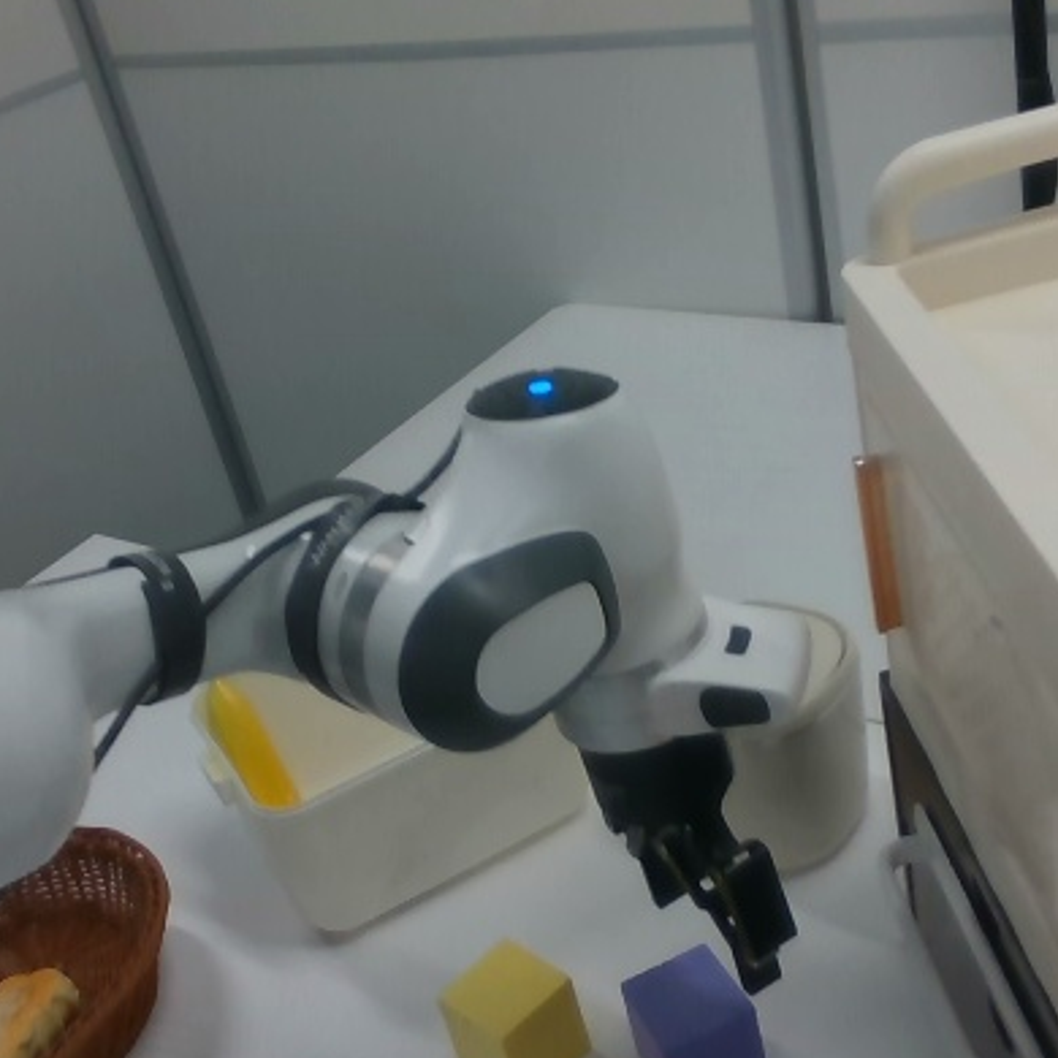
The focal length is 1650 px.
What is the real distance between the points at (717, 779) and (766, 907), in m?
0.067
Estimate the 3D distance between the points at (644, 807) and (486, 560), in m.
0.187
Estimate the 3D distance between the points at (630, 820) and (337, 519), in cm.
21.5
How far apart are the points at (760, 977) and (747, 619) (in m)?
0.196
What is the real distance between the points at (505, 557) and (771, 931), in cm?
26.2
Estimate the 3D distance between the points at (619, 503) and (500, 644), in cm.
8.9
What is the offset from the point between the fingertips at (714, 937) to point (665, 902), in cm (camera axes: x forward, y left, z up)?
3.4, 2.4, 1.4
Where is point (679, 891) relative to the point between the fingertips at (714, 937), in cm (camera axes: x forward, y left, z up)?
3.6, 1.6, 2.0
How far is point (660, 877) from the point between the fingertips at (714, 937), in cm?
4.7
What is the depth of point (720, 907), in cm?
84.3
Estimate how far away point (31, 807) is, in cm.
56.7
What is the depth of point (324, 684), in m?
0.751
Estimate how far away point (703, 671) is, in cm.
76.7
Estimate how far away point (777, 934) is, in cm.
82.7
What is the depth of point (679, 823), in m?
0.821
